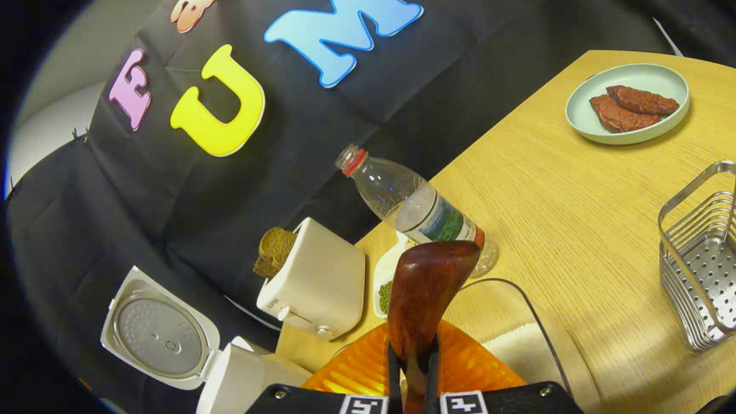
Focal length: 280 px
Question: distance from camera to the wooden table at (596,209) in m? Format: JSON
Answer: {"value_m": 0.226}

Question: Of the white toaster at (315,284) and the plastic bottle at (413,204), is the latter farther from the camera? Format: JSON
Answer: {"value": false}

Question: Distance from camera to the spot at pixel (438,405): does it exceed 0.04 metres? Format: JSON
Answer: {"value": true}

Question: I'm checking: the dark wooden spoon at (427,294) further than 0.2 metres from the camera? Format: JSON
Answer: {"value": false}

Question: What distance is the spot at pixel (505,119) from the camera at in m? Format: JSON
Answer: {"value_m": 0.549}

Question: Distance of the spot at pixel (272,62) from the lens in m? Format: JSON
Answer: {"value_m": 0.609}

Question: I want to know how far the spot at pixel (492,335) is from the camera. [m] Format: JSON
Answer: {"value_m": 0.239}

